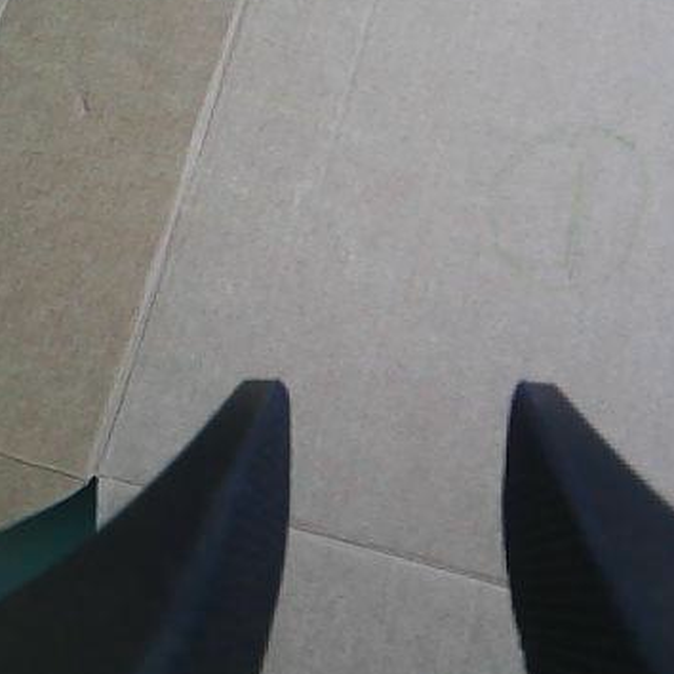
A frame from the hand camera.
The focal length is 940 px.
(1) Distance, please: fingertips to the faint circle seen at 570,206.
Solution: 181 millimeters
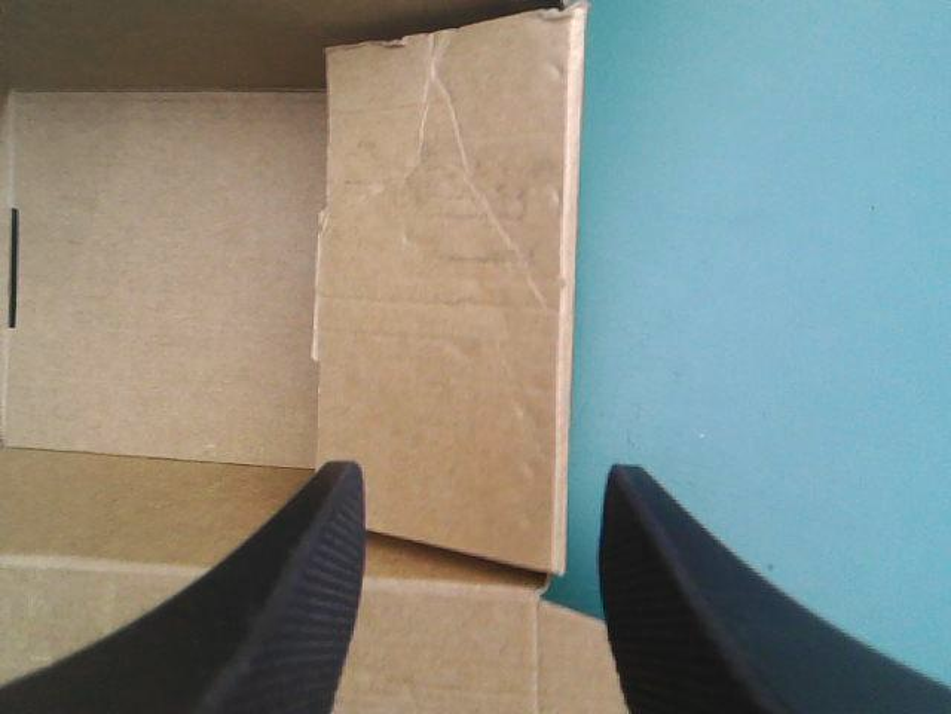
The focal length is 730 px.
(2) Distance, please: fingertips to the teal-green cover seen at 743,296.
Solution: 256 millimeters
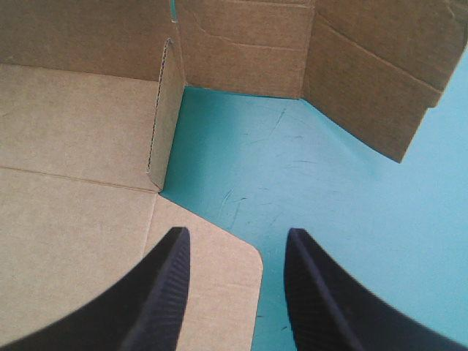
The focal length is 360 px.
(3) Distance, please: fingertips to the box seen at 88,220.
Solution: 221 millimeters
